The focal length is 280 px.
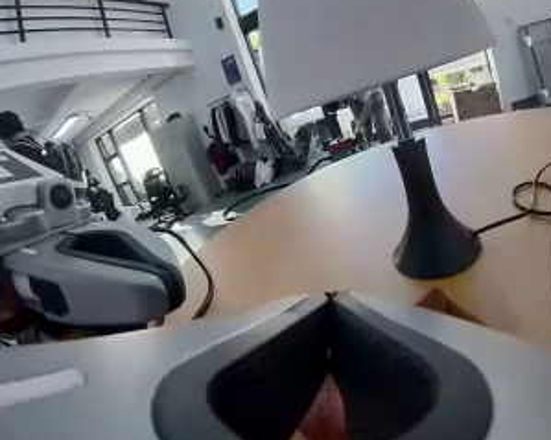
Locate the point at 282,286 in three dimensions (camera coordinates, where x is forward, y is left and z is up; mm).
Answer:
(348, -8, -82)

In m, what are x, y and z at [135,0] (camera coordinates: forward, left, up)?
(3.424, 2.396, 3.251)

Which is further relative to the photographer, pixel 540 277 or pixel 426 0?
pixel 540 277

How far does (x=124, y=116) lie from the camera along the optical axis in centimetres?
519.4

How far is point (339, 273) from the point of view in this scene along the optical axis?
32.0 centimetres

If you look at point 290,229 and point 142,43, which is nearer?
point 290,229

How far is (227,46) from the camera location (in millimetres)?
3773

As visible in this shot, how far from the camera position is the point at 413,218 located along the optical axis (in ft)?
0.803

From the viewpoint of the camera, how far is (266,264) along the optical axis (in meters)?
0.420

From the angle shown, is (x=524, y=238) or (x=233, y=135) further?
(x=233, y=135)

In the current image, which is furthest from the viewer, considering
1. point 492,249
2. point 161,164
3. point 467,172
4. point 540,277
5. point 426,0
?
point 161,164

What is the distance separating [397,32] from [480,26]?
0.060 meters

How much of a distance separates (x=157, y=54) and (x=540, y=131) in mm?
4769

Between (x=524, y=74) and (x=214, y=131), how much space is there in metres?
4.475

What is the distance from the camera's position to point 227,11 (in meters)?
3.502

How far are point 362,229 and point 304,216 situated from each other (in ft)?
0.521

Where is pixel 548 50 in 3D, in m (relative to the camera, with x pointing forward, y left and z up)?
(1.779, -3.017, 1.791)

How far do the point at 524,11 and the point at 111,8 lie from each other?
5.569m

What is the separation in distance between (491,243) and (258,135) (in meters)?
4.067

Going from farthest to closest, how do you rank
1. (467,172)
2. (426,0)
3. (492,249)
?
(467,172)
(492,249)
(426,0)

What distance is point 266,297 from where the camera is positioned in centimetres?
34.3

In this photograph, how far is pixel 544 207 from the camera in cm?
21.5

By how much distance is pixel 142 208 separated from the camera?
213.46 inches
